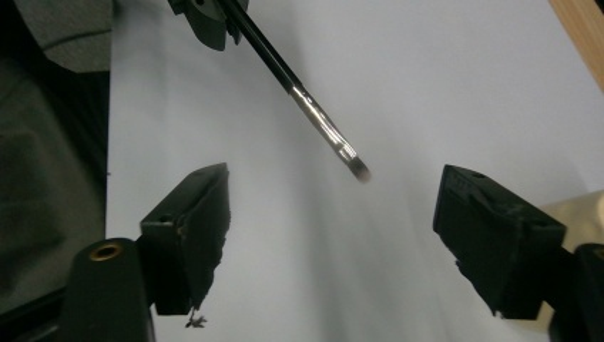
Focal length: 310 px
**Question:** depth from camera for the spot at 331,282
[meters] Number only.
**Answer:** 0.243

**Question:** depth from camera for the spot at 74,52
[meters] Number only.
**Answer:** 0.888

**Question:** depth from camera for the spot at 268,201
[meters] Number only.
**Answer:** 0.261

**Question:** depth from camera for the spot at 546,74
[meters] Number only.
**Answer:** 0.334

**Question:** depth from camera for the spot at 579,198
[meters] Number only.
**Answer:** 0.178

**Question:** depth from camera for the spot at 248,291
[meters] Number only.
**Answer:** 0.236

